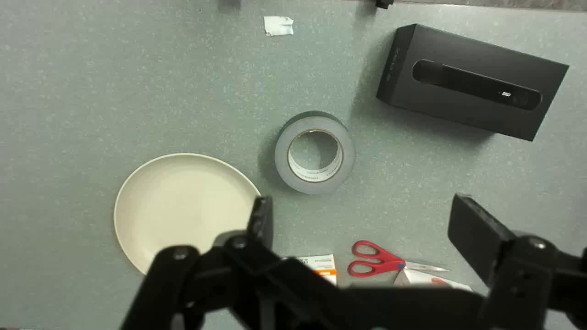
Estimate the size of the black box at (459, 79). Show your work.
Physical size ≈ 20.7 cm
Edges: (387, 60), (549, 104)
Apparent size = √((549 - 387)² + (104 - 60)²) = 168 px
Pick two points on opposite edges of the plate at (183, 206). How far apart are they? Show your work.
Physical size ≈ 23.5 cm
Edges: (118, 241), (238, 170)
Apparent size = √((238 - 118)² + (241 - 170)²) = 139 px
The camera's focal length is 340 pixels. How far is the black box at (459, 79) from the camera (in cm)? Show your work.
Depth = focal length × physical size / apparent size = 340 × 20.7 / 168 = 41.9 cm
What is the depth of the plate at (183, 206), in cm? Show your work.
Depth = focal length × physical size / apparent size = 340 × 23.5 / 139 = 57.5 cm
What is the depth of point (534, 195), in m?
0.55
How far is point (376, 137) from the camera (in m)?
0.52
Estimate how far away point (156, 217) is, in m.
0.56
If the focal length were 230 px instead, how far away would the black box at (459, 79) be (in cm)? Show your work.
Depth = focal length × physical size / apparent size = 230 × 20.7 / 168 = 28.3 cm
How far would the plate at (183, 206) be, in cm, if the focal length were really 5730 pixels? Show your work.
Depth = focal length × physical size / apparent size = 5730 × 23.5 / 139 = 968.7 cm
